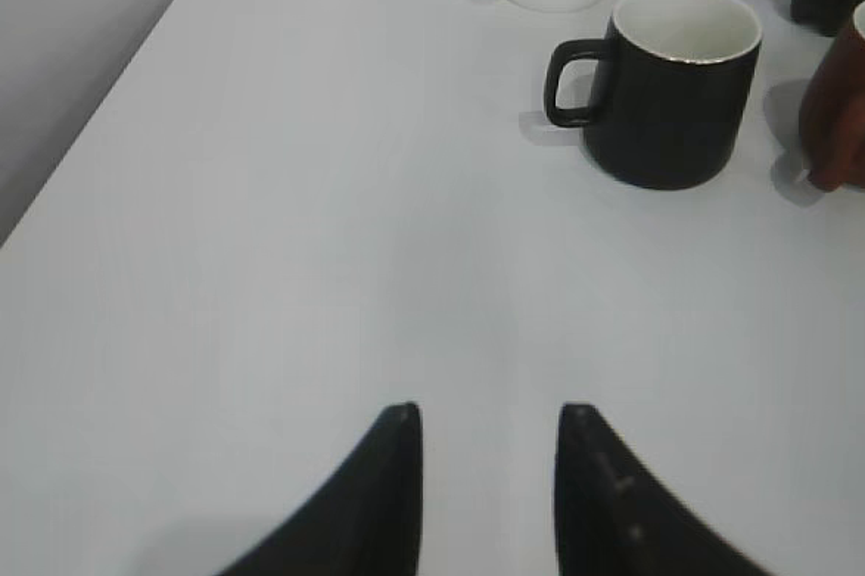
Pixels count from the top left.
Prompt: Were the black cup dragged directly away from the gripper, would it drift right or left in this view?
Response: right

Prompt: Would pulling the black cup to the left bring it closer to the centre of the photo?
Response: yes

